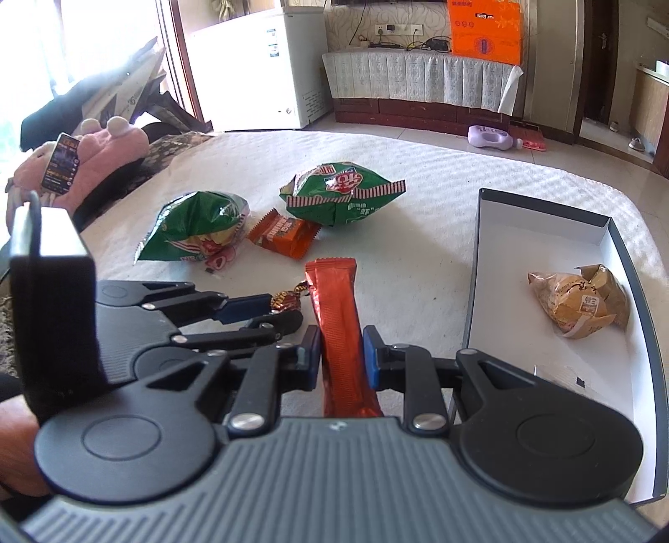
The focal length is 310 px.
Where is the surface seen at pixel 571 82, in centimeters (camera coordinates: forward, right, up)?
(139.4, 156.2, 117.8)

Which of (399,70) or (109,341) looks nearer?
(109,341)

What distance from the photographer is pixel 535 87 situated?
1.566 metres

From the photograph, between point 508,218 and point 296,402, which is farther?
point 508,218

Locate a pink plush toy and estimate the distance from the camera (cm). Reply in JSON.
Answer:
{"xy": [104, 146], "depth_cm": 51.1}

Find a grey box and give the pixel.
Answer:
[480, 267]

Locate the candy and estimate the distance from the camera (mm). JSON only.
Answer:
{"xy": [289, 299], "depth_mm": 245}

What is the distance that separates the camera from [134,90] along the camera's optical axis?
923 mm

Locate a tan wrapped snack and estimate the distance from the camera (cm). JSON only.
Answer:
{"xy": [581, 302], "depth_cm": 18.0}

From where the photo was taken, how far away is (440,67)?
1.480m

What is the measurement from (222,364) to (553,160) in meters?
2.016

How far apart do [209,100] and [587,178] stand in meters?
2.689

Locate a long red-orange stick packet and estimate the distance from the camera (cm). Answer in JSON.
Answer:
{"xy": [336, 317], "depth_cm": 14.2}

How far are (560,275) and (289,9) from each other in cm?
202.8

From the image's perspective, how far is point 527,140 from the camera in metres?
1.548

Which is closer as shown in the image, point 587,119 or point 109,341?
point 109,341

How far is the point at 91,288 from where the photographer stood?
0.259 ft

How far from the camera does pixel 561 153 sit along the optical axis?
1.547 metres

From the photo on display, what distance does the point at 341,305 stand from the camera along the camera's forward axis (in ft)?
0.482

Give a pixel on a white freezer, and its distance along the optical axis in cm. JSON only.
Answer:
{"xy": [259, 67], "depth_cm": 172.5}

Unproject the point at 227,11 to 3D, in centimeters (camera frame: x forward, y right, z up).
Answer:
(185.9, -94.7, 205.2)

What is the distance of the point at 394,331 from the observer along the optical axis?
243 mm

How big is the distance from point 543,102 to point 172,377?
2378 mm
